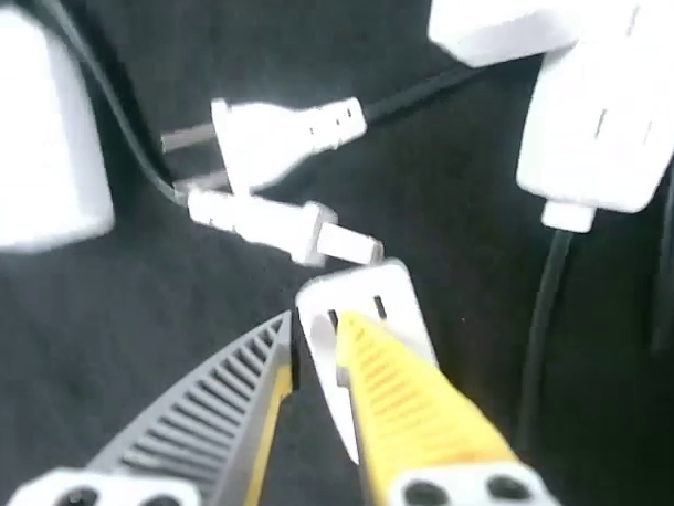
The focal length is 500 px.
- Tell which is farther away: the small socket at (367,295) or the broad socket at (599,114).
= small socket
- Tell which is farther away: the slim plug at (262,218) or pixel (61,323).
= pixel (61,323)
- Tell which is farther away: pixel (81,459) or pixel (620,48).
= pixel (81,459)
